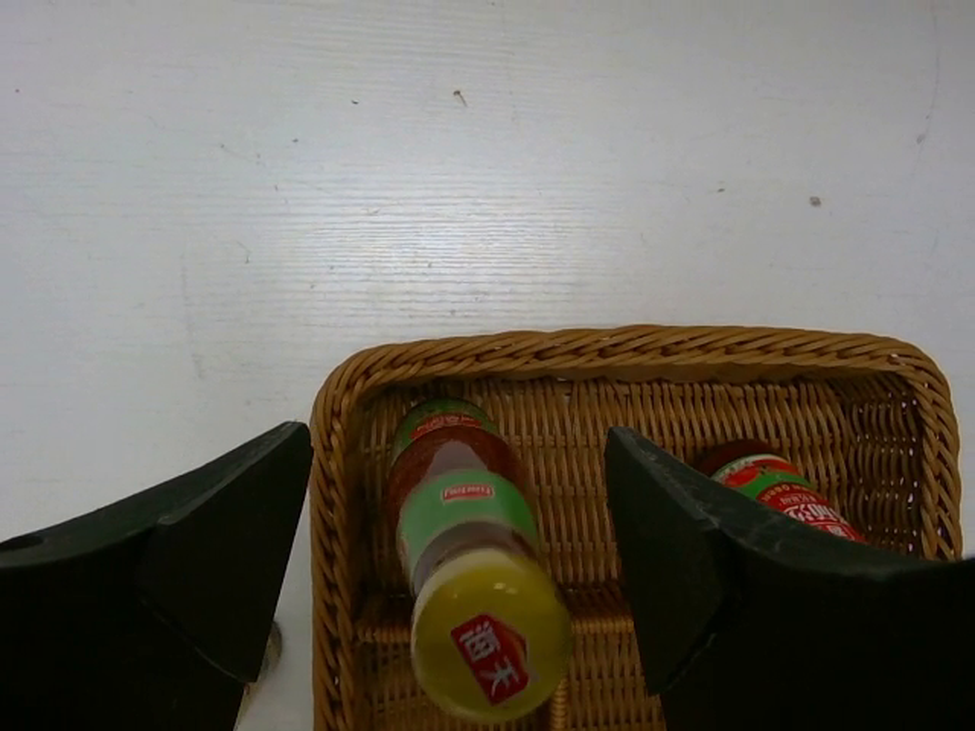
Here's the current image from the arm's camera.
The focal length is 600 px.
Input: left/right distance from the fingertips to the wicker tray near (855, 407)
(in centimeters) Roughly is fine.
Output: 21 cm to the right or so.
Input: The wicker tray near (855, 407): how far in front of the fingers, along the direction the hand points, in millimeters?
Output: Looks like 104 mm.
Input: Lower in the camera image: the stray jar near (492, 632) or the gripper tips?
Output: The stray jar near (492, 632) is lower in the camera image.
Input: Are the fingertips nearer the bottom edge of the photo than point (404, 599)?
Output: No.
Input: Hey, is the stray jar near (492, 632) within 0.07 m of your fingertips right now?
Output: yes
